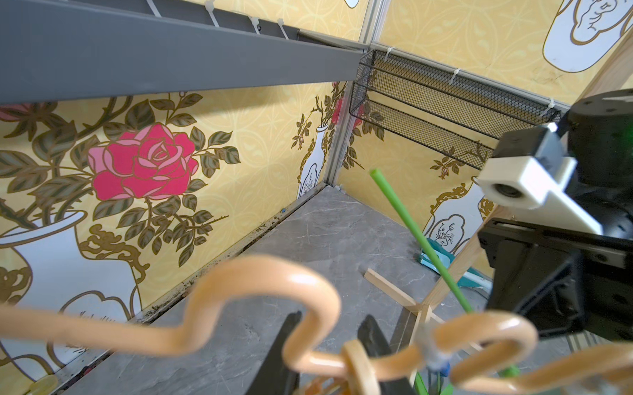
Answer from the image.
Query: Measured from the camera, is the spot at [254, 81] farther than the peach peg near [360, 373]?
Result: yes
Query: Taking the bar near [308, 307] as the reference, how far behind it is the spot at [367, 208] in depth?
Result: ~69.5cm
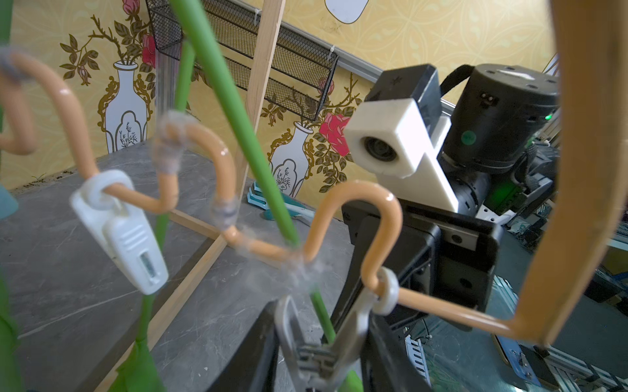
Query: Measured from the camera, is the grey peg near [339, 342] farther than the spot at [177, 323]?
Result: no
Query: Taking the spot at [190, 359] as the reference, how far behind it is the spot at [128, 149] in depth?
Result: ~28.6cm
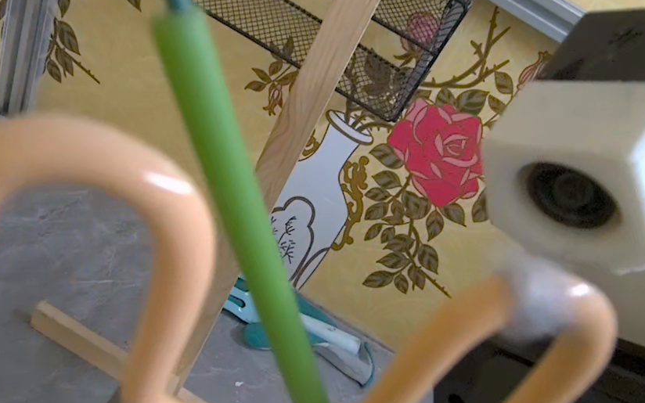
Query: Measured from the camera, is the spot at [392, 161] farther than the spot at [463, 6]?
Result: yes
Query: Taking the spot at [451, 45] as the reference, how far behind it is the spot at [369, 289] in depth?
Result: ~12.4cm
